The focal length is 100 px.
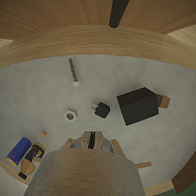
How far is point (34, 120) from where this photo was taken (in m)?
0.290

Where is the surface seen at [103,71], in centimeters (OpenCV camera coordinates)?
(1.4, -6.2, 23.2)

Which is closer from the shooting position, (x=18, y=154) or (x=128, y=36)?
(x=18, y=154)

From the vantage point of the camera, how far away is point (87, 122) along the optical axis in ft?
0.917

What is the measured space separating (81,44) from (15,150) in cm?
87.2

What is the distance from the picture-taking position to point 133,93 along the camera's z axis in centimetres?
22.8

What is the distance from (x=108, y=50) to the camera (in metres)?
0.796

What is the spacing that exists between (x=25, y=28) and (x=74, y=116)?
0.912m

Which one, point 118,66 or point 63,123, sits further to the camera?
point 63,123

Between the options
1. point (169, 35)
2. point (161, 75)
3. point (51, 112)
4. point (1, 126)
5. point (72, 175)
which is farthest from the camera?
point (169, 35)

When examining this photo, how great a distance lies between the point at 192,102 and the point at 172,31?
2.452ft

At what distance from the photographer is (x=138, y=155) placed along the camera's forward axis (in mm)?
326

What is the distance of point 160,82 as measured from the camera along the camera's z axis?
0.231 metres

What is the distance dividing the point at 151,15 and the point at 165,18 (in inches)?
4.14

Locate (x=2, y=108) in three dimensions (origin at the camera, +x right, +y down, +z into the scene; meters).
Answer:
(-0.411, 0.046, 0.287)

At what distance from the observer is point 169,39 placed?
70.5 cm

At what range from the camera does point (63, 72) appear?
0.772ft
